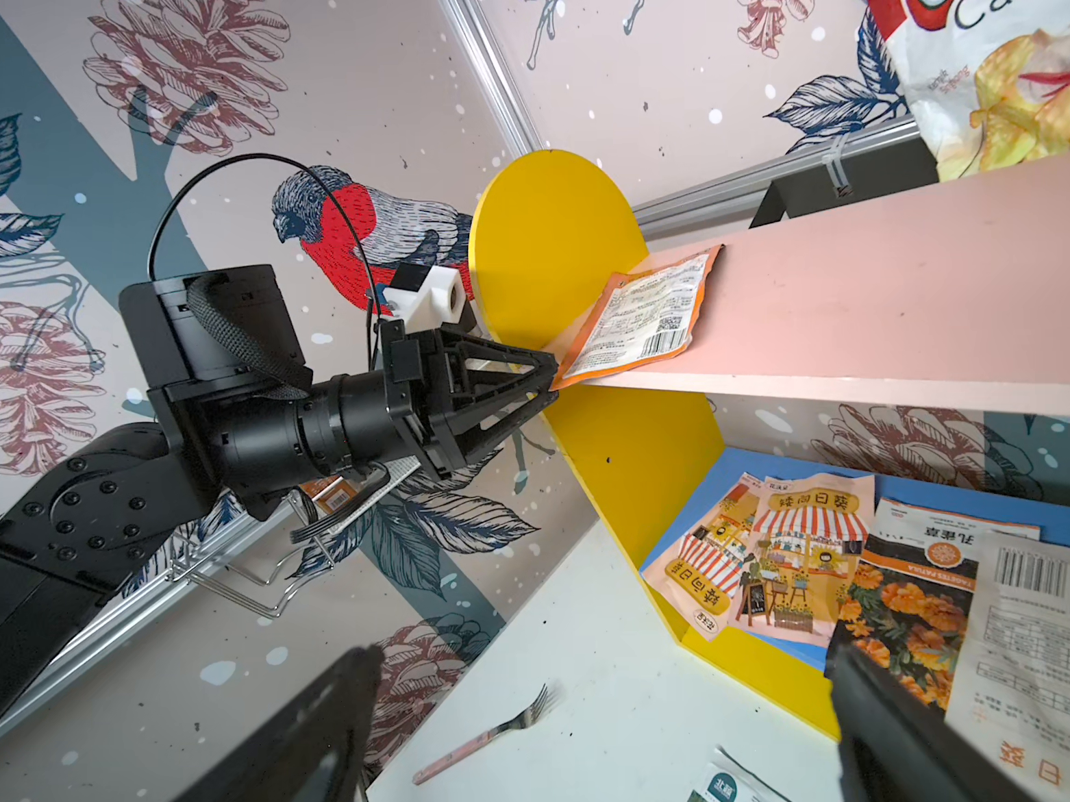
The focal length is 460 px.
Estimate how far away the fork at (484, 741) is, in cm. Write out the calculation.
Actual size ~ 17.7 cm
Edge pixels: (438, 773), (553, 694)
Size in the image = sqrt((553 - 438)**2 + (773 - 694)**2) = 140 px
Distance from the camera = focal length * actual size / size in the image = 460 * 17.7 / 140 = 58.2 cm
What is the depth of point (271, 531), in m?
0.606
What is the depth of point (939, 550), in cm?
38.2
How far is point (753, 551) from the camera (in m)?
0.461
